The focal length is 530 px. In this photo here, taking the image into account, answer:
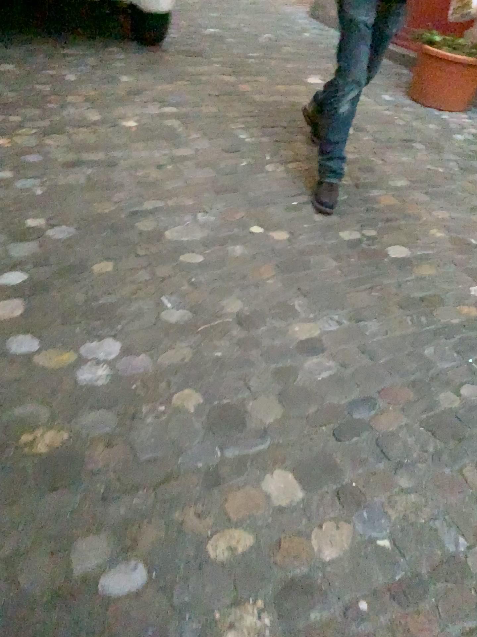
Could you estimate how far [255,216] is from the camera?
2.22 metres

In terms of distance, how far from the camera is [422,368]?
5.39ft

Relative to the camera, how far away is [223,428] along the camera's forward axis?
4.49 ft

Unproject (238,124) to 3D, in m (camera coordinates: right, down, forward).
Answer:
(0.01, -1.06, 2.98)

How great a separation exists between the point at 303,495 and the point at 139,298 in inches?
32.0

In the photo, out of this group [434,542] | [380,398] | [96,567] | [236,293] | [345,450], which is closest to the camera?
[96,567]

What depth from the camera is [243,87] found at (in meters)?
3.52

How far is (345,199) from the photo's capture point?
8.08ft

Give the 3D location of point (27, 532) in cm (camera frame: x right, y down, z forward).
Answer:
(-44, 46, 110)

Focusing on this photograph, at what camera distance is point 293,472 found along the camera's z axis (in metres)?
1.29

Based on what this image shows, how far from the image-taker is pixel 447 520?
4.10ft

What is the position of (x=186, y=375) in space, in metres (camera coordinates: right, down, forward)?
(-0.14, 0.18, 1.49)

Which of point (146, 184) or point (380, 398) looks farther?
point (146, 184)

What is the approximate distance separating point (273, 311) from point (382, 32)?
1.35 m

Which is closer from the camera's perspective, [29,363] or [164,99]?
[29,363]

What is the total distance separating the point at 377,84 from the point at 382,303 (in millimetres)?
2632

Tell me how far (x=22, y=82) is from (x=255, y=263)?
2.07m

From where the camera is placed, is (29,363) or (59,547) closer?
(59,547)

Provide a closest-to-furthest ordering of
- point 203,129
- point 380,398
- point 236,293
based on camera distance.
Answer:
point 380,398
point 236,293
point 203,129

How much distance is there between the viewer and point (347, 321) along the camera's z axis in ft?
5.82

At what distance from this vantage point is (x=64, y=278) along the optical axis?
173 cm

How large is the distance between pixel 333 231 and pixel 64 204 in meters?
1.10

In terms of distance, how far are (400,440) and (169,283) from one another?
34.7 inches
